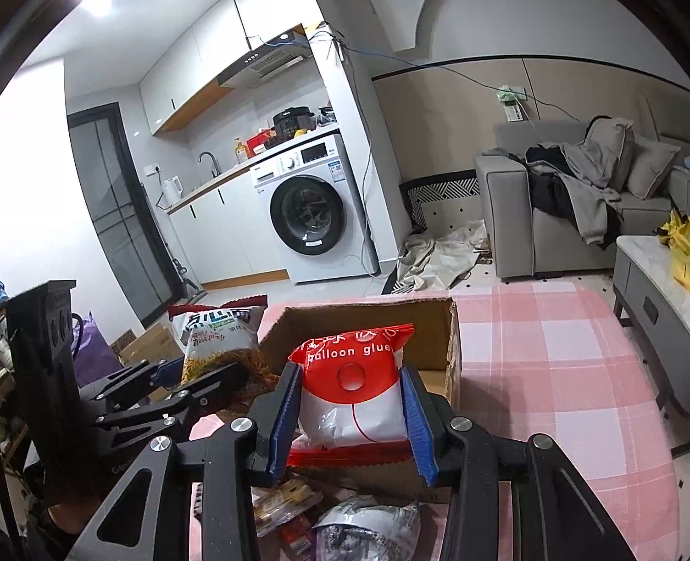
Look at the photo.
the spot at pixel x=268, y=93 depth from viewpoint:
2.376 m.
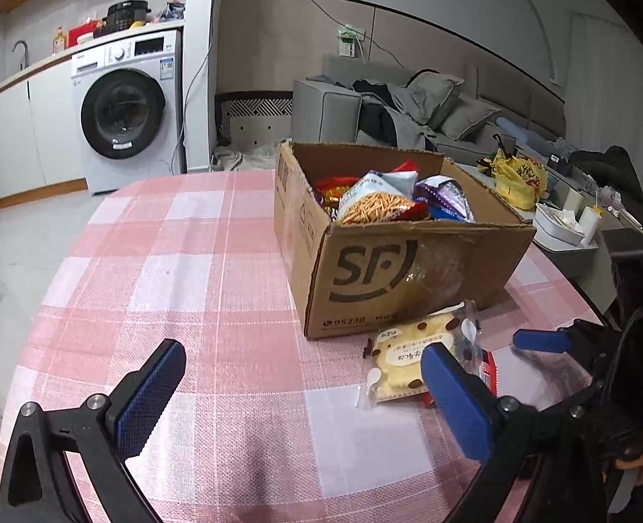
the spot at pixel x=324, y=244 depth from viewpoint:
0.212 m.
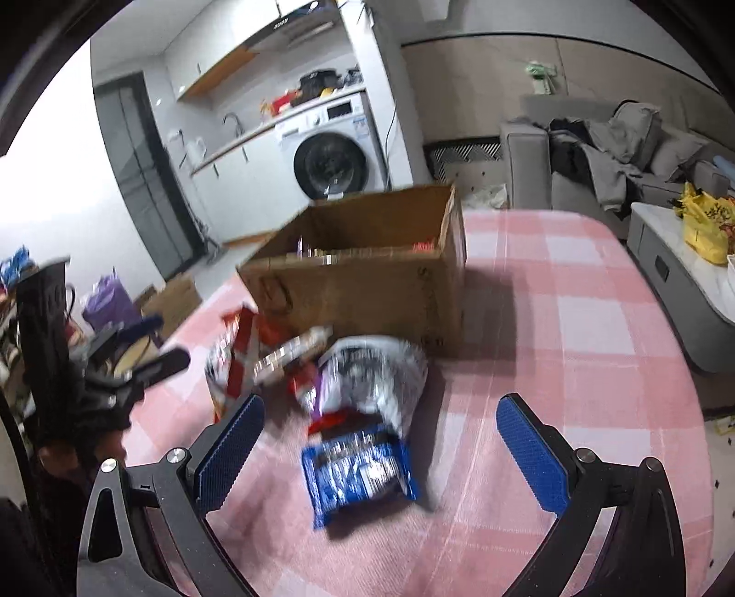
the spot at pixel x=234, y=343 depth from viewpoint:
0.259 m.
